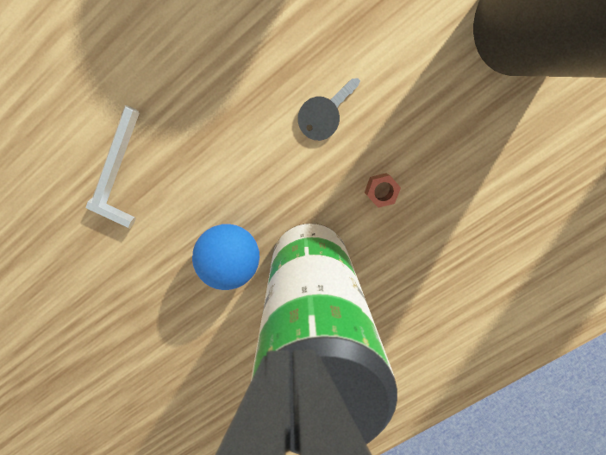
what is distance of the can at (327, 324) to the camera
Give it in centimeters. The can at (327, 324) sits about 11.9cm away.
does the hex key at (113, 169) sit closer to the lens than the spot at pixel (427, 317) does yes
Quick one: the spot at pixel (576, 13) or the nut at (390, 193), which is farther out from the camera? The nut at (390, 193), by depth.
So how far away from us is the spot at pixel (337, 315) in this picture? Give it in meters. That's 0.125m.
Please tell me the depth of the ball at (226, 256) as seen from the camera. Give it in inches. The camera is 7.8in from the ball at (226, 256).
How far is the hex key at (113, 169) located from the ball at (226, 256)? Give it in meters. Estimated: 0.095m.
